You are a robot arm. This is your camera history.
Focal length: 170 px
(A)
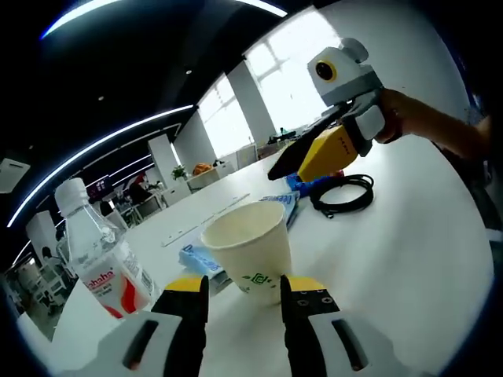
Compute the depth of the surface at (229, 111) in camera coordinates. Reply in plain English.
The surface at (229, 111) sits about 12.3 ft away.

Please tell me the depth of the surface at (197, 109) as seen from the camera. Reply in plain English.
Looks like 15.2 ft.

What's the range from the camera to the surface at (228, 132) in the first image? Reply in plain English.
About 13.5 ft.

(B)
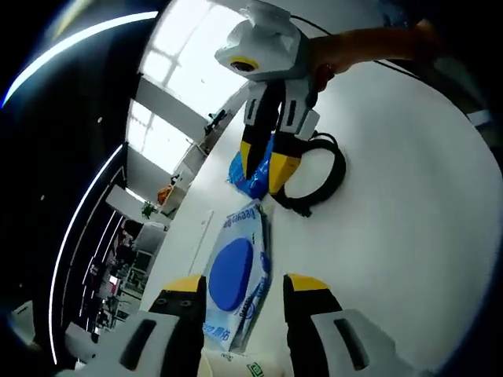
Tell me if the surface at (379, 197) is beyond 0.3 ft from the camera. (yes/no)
Yes.

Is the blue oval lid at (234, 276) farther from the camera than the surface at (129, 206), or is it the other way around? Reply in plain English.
The surface at (129, 206) sits farther back.

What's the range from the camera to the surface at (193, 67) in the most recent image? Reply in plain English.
Its depth is about 6.6 ft.

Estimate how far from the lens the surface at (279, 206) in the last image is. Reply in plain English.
Maybe 0.8 ft.

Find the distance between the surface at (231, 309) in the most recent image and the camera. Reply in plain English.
The surface at (231, 309) in the most recent image sits about 0.6 ft away.

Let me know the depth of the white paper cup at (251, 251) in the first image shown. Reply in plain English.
Approximately 0.3 ft.

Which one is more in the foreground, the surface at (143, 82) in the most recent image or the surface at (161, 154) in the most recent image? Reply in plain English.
Pretty sure it's the surface at (143, 82) in the most recent image.

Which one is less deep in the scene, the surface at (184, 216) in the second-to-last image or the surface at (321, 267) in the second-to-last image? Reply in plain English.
the surface at (321, 267) in the second-to-last image

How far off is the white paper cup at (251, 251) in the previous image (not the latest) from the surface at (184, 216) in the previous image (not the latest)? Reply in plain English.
Close to 1.7 ft.

